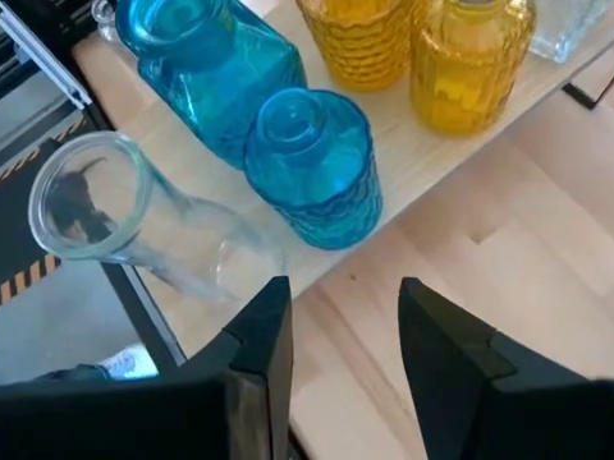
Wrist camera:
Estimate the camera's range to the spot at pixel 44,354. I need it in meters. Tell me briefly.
Looking through the camera, the spot at pixel 44,354 is about 1.361 m away.
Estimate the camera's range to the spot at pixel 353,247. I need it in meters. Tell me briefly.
Looking through the camera, the spot at pixel 353,247 is about 0.262 m away.
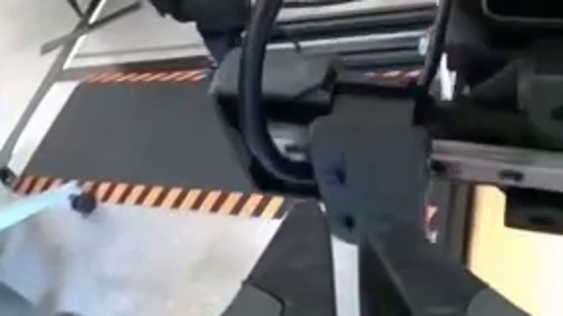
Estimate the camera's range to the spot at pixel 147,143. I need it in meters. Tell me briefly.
Looking through the camera, the spot at pixel 147,143 is about 1.900 m away.
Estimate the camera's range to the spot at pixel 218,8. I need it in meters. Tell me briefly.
Looking through the camera, the spot at pixel 218,8 is about 0.627 m away.
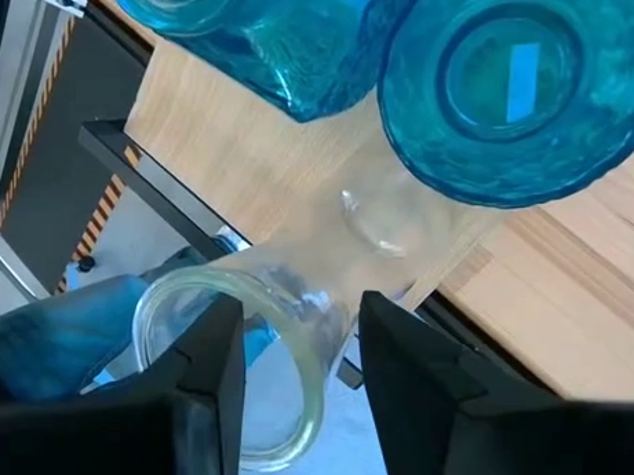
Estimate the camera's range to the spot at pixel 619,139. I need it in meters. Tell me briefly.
Looking through the camera, the spot at pixel 619,139 is about 0.106 m away.
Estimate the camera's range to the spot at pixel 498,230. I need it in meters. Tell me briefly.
Looking through the camera, the spot at pixel 498,230 is about 0.349 m away.
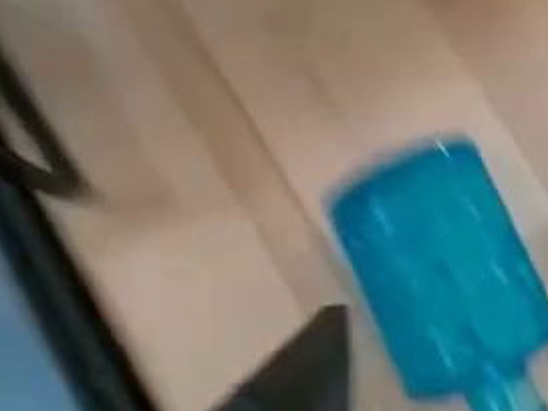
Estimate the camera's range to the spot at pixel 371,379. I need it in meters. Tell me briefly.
Looking through the camera, the spot at pixel 371,379 is about 0.283 m away.
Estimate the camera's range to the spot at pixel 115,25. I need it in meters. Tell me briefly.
Looking through the camera, the spot at pixel 115,25 is about 0.337 m away.
